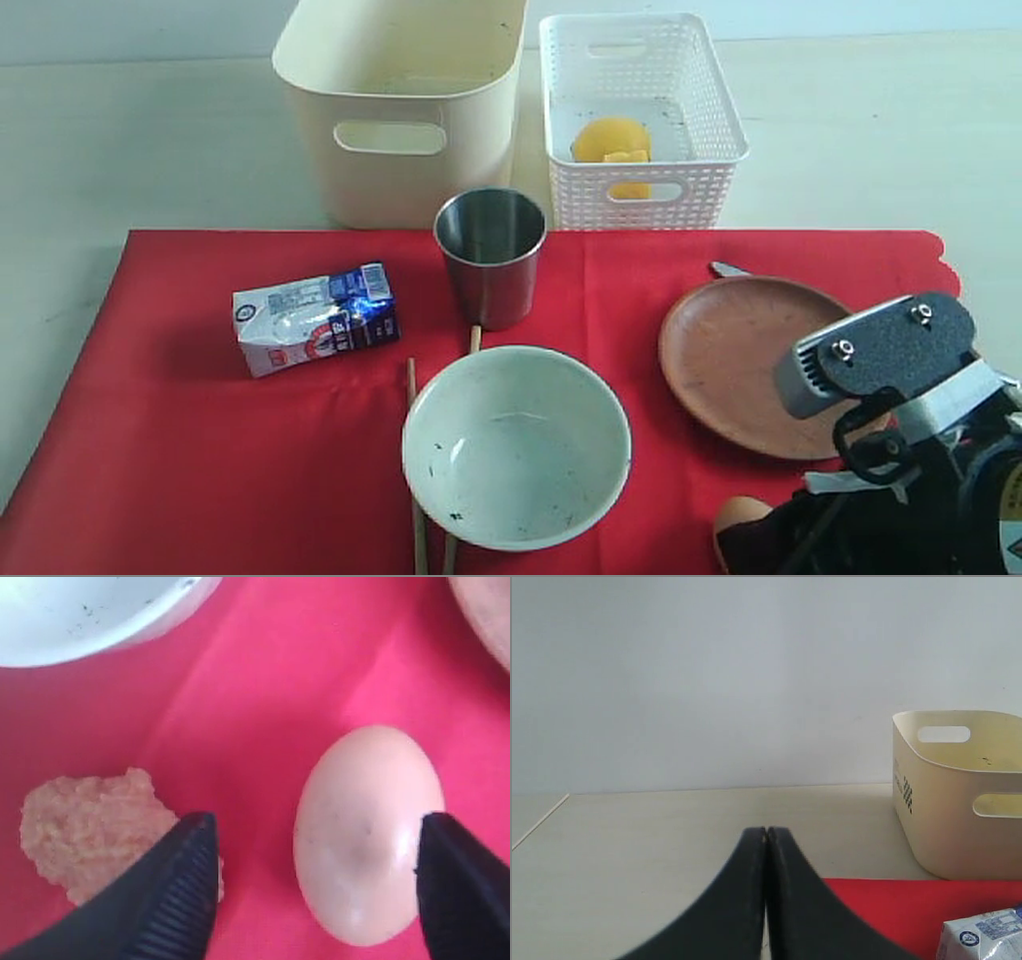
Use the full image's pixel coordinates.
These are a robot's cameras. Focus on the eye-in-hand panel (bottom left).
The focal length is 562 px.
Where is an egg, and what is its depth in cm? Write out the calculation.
Location: (367, 833)
Edge pixels: (337, 938), (391, 727)
Apparent size = sqrt((391 - 337)**2 + (938 - 727)**2) = 218 px
Physical size ~ 5.8 cm
Distance = focal length * physical size / apparent size = 562 * 5.8 / 218 = 15.0 cm
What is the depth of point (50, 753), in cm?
20.0
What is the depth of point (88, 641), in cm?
14.9
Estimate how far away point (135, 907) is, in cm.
8.0
